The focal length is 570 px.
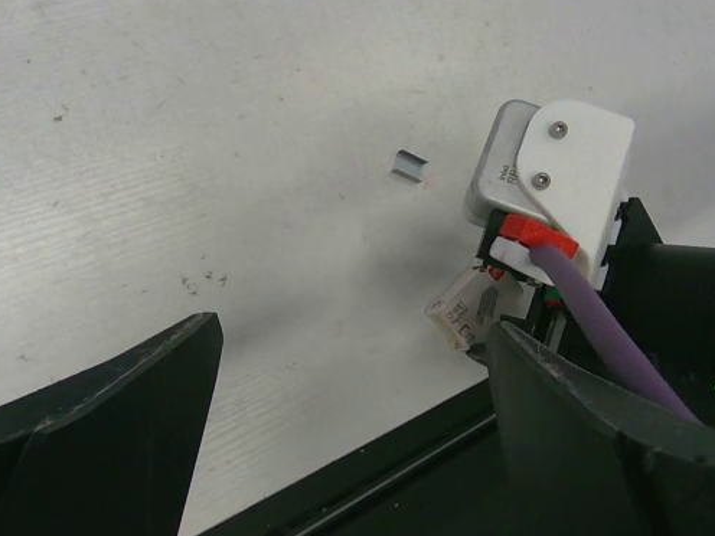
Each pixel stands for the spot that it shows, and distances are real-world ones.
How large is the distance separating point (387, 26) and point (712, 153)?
0.913 feet

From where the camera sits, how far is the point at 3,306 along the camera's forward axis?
0.839 feet

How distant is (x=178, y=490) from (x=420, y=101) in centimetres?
27.0

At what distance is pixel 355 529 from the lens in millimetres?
314

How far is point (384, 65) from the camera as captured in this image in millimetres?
328

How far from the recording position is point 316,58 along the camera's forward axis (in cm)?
31.3

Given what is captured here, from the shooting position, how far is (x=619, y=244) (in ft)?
0.73

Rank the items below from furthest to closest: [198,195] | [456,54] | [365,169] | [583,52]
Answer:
[583,52] → [456,54] → [365,169] → [198,195]

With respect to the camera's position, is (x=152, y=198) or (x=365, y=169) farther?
(x=365, y=169)

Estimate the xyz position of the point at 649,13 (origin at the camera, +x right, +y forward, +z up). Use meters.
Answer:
(0.215, 0.407, 0.187)

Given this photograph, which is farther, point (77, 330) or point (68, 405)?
point (77, 330)

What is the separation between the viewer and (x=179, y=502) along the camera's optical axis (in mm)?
123

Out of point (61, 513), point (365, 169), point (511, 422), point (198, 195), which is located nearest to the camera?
point (61, 513)

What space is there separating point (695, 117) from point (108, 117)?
1.329ft

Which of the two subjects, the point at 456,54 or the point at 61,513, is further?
the point at 456,54

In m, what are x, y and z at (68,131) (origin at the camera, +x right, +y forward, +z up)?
(-0.136, 0.268, 0.064)

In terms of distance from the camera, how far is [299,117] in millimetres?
308

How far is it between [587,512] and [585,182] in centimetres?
12.4

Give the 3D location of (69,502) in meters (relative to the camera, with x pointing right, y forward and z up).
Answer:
(-0.040, 0.078, -0.032)

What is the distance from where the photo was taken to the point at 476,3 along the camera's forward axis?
1.156 ft

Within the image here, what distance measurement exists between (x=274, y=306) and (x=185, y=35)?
0.479 feet

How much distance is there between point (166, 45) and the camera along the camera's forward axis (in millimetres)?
285

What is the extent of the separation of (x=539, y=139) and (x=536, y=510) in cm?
12.0
